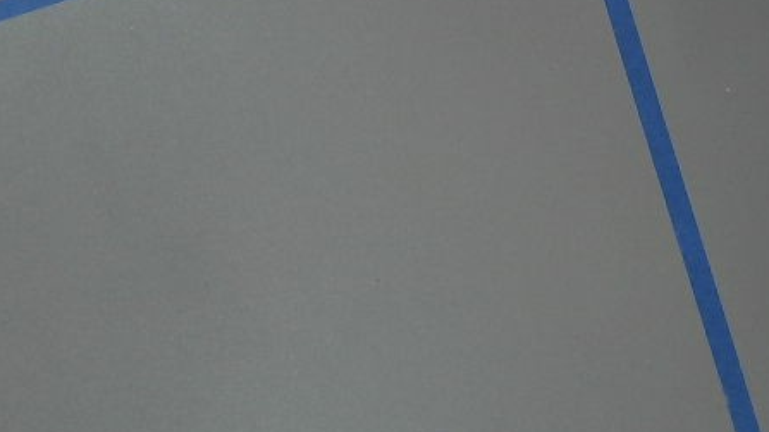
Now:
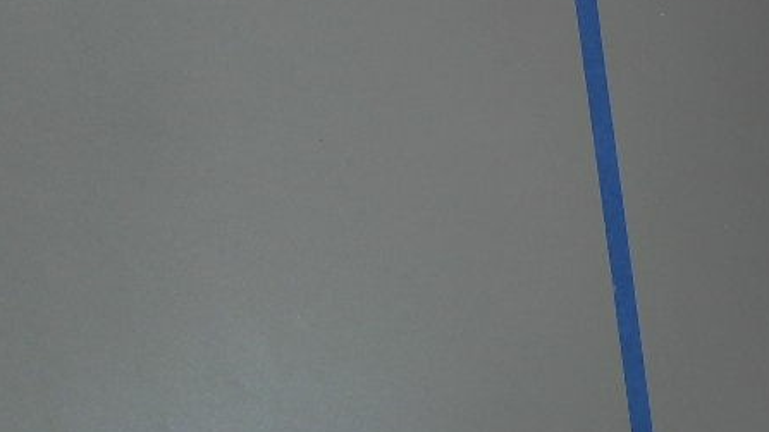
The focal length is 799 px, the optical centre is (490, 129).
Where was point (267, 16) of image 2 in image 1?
[302, 154]
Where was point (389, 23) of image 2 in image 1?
[434, 142]
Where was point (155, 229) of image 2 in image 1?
[210, 405]
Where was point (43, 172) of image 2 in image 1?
[81, 359]
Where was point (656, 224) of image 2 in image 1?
[760, 319]
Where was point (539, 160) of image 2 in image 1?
[619, 267]
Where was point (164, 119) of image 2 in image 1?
[205, 282]
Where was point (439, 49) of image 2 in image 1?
[492, 162]
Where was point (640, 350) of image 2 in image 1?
out of view
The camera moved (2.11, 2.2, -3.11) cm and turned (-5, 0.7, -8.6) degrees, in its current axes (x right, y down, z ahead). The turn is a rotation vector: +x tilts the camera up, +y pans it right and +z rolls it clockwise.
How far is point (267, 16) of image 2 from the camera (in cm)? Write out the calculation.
Match in image 1: (302, 154)
Lens distortion: small
Corrected for the turn = (302, 154) rotated by (5, -0.7, 8.6) degrees = (295, 55)
Shift in y = 55 - 16 = 39 px
Pixels from centre = 55 - 129 = -74 px
Depth = (focal length * move down - pixels from centre * move ahead) / shift = (799 * 2.2 - (-74) * (-3.11)) / 39 = (1757.8 - 230.14) / 39 = 1527.66 / 39 = 39.2 cm
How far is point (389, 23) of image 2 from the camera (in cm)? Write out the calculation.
Match in image 1: (434, 142)
Lens distortion: small
Corrected for the turn = (434, 142) rotated by (5, -0.7, 8.6) degrees = (428, 63)
Shift in y = 63 - 23 = 40 px
Pixels from centre = 63 - 129 = -66 px
Depth = (focal length * move down - pixels from centre * move ahead) / shift = (799 * 2.2 - (-66) * (-3.11)) / 40 = (1757.8 - 205.26) / 40 = 1552.54 / 40 = 38.8 cm
